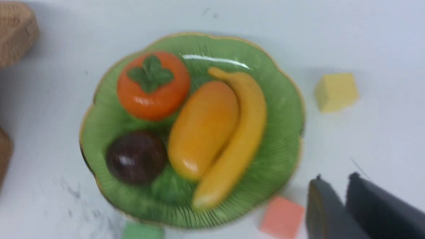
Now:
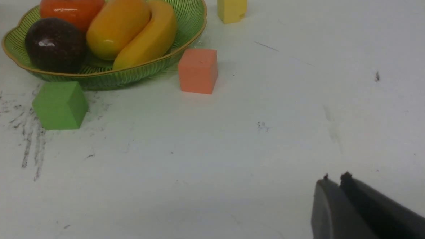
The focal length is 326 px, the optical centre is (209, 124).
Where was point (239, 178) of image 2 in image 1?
out of view
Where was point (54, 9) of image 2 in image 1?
[133, 97]
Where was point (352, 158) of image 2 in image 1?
out of view
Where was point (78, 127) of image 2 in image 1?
out of view
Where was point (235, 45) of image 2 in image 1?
[328, 159]
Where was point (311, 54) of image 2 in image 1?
[414, 201]
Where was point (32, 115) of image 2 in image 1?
[111, 232]
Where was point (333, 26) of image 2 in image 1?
out of view
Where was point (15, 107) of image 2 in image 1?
[93, 212]
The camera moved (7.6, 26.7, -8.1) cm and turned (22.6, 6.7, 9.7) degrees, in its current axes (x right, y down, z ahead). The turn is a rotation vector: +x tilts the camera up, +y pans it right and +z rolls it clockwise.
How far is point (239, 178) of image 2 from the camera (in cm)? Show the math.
Match in image 1: out of view, so can't triangulate
Estimated depth ~ 27.0 cm
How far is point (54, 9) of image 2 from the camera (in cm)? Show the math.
Match in image 1: (133, 97)
Lens distortion: small
Without the rotation = (133, 97) rotated by (-22.6, -6.7, -9.7) degrees = (93, 248)
Shift in y = 248 - 9 = 239 px
Pixels from centre = 248 - 124 = 124 px
Depth = (focal length * move down - pixels from centre * move ahead) / shift = (326 * 26.7 - 124 * (-8.1)) / 239 = (8704.2 - (-1004.4)) / 239 = 9708.6 / 239 = 40.6 cm
